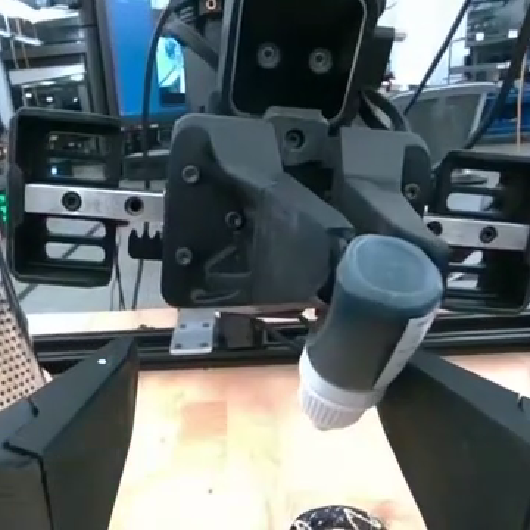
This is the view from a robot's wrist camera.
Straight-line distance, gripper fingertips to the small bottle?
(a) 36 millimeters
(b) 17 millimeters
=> (a)
